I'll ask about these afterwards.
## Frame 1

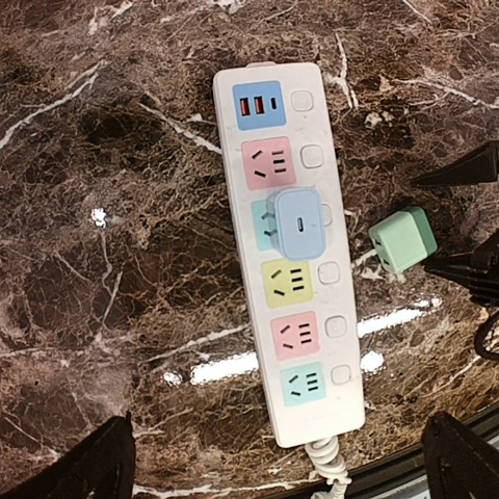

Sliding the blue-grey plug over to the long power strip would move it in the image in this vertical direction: up.
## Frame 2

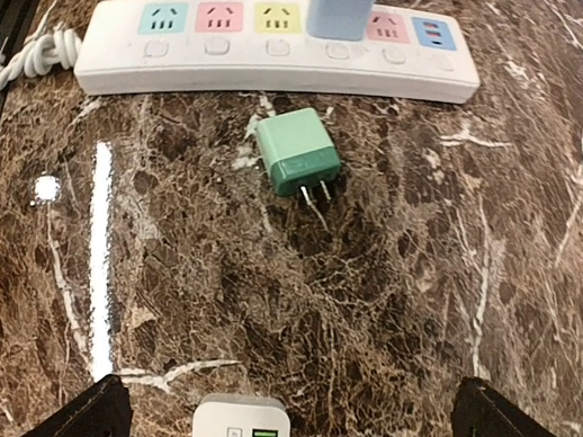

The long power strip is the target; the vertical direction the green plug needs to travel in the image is up.
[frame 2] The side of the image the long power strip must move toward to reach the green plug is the right.
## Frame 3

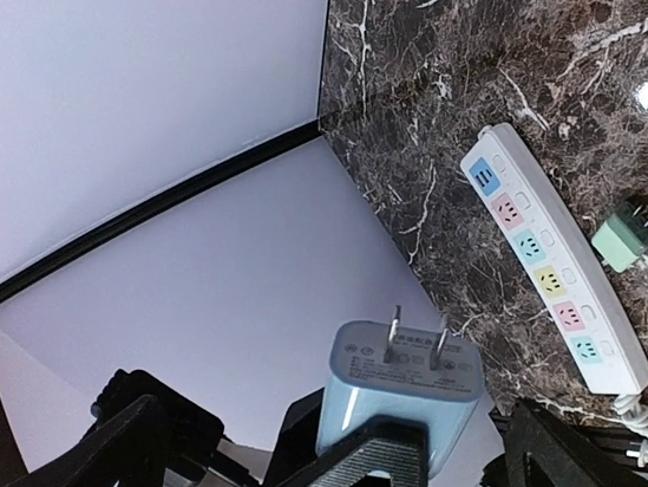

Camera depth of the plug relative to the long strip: closer.
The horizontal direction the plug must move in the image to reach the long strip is right.
